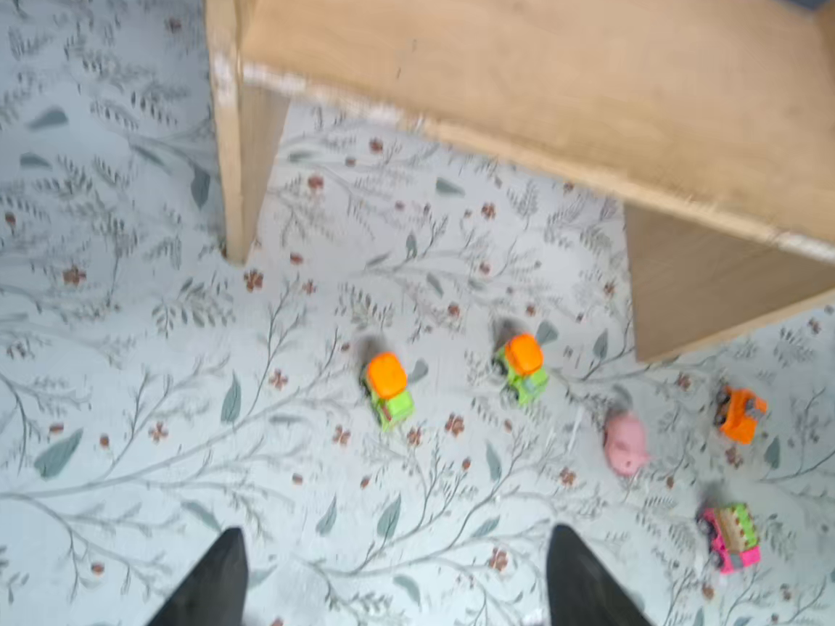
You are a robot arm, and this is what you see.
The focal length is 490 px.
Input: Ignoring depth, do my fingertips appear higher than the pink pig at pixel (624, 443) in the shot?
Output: No.
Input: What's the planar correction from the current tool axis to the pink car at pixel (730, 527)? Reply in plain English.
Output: In the gripper's own frame, pointing the fingers straight at the pink car at pixel (730, 527) calls for a shift of 27.6 centimetres right and 26.1 centimetres down.
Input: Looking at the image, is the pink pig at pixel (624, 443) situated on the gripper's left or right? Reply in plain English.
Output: Right, as far as I can tell.
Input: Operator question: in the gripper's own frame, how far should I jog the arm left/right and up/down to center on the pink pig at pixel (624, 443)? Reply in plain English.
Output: Move the gripper 19.4 centimetres right and 21.2 centimetres down.
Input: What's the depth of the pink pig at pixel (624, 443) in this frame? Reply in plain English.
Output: Depth: 40.7 centimetres.
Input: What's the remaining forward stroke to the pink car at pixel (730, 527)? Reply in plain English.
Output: 20.5 centimetres from the fingertips.
